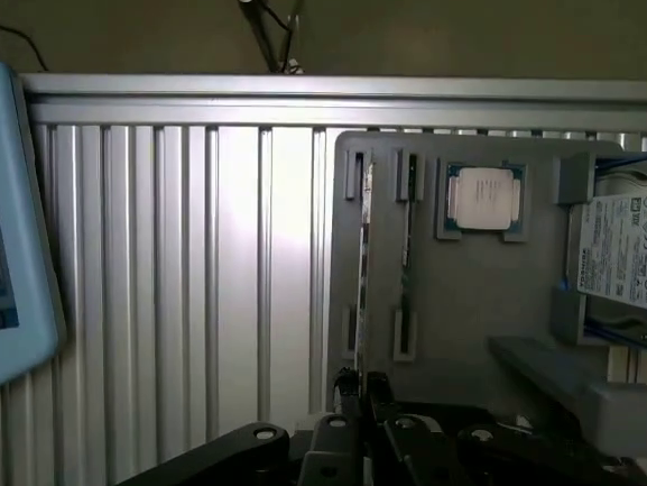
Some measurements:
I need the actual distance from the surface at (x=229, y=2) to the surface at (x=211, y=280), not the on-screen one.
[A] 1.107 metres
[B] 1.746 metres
A
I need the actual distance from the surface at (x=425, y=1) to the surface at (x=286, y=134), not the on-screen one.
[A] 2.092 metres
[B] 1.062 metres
B
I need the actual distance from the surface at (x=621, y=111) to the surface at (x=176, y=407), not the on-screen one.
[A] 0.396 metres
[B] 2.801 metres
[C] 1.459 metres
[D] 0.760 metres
A
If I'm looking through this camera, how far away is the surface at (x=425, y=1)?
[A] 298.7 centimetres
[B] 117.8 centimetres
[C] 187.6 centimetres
B
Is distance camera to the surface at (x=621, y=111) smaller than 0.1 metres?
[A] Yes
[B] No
B
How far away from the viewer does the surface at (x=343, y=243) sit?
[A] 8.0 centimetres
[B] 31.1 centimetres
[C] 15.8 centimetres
B
